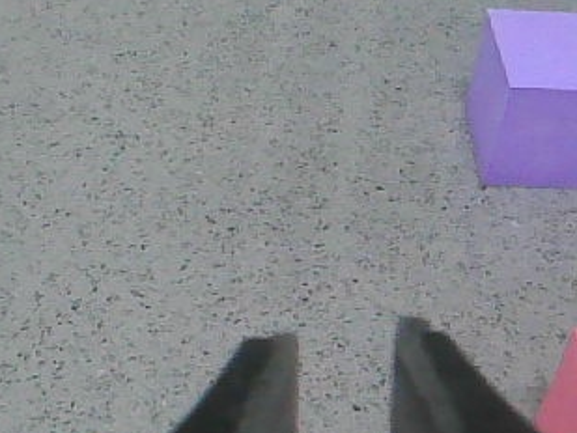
(1) depth of the point at (228, 237)
Give it in centimetres. Digits only.
Solution: 39.8
(2) Find the distance between the point at (391, 168) and the camera. Give it in centimetres. Digits only.
Solution: 43.4
(3) quick check: the point at (329, 316) or the point at (273, 118) closer to cam?
Solution: point at (329, 316)
